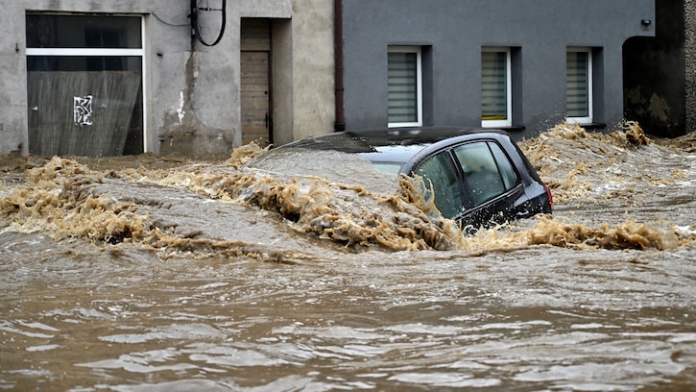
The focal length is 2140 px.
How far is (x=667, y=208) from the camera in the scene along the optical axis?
27553 millimetres

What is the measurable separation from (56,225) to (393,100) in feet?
75.5

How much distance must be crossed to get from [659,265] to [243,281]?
280 cm

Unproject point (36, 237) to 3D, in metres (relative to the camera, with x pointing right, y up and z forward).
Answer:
(-2.67, -0.36, 18.37)

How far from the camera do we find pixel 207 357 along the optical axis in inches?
400

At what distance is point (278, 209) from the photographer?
1747 centimetres

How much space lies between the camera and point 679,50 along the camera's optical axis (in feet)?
164

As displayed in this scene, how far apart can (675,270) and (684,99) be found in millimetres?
36190

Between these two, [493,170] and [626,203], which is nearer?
[493,170]

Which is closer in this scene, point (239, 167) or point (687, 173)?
point (239, 167)

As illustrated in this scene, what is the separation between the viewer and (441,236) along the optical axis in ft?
52.3

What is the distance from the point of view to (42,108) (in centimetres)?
3496

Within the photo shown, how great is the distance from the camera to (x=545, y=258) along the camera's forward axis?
15.4 meters

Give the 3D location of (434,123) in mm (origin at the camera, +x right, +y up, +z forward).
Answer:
(1653, 1387, 41001)

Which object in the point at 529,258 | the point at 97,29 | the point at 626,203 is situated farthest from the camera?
the point at 97,29

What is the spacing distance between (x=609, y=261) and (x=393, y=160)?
242 cm

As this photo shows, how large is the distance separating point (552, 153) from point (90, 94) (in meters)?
8.40

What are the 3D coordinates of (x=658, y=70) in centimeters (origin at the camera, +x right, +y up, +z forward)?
(738, 298, 5104)

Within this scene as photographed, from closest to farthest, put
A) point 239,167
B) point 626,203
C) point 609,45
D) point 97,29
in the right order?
1. point 239,167
2. point 626,203
3. point 97,29
4. point 609,45

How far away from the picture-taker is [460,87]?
41.8 meters

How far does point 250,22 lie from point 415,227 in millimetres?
23389

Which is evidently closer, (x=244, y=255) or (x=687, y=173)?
(x=244, y=255)

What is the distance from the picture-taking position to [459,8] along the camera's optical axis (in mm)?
41750
